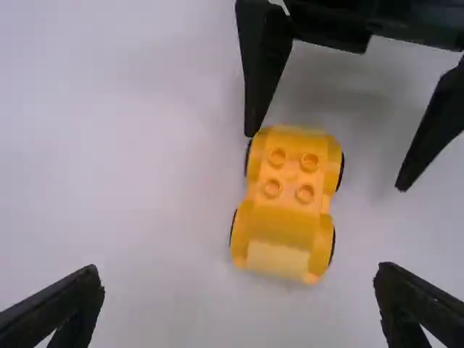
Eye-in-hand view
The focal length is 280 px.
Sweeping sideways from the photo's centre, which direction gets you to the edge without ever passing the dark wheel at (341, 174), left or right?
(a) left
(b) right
a
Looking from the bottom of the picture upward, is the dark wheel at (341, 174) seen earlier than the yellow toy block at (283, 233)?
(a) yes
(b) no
b
